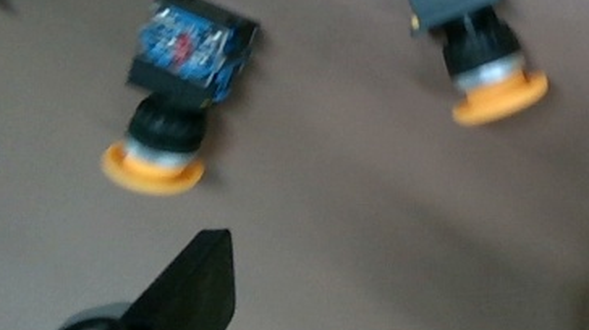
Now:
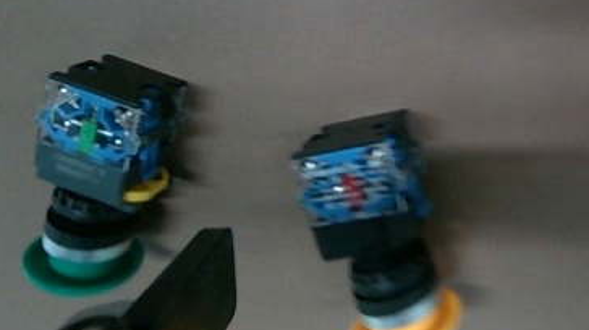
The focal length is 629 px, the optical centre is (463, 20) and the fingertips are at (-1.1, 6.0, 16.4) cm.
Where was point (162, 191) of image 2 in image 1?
out of view
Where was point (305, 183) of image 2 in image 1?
[149, 25]
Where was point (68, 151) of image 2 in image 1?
out of view
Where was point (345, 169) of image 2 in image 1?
[187, 30]
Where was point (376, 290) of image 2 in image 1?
[150, 126]
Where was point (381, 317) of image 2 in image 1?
[140, 146]
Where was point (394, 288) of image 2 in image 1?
[162, 131]
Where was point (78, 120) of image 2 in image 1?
out of view
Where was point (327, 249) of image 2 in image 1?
[134, 76]
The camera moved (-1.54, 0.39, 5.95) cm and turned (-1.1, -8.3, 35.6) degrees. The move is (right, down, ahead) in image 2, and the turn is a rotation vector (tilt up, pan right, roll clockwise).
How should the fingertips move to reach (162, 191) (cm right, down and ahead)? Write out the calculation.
Same point in image 1: out of view, so can't triangulate
Depth by eye ~ 24.1 cm
Right of the camera ~ -11.7 cm
Down from the camera ~ 6.6 cm
From the fingertips = (right, down, depth) - fingertips = (-11.7, 6.6, 24.1) - (-1.1, 6.0, 16.4) = (-10.6, 0.6, 7.7) cm
Between the fingers? no
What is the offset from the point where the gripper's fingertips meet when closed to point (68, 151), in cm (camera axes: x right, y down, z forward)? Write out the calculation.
Same point in image 1: out of view, so can't triangulate
Depth by eye ~ 20.5 cm
Right of the camera = (x - centre x) * depth / focal length = (68 - 463) * 20.5 / 629 = -12.9 cm
Down from the camera = (y - centre y) * depth / focal length = (151 - 20) * 20.5 / 629 = 4.3 cm
From the fingertips = (right, down, depth) - fingertips = (-12.9, 4.3, 20.5) - (-1.1, 6.0, 16.4) = (-11.8, -1.7, 4.1) cm
Between the fingers? no
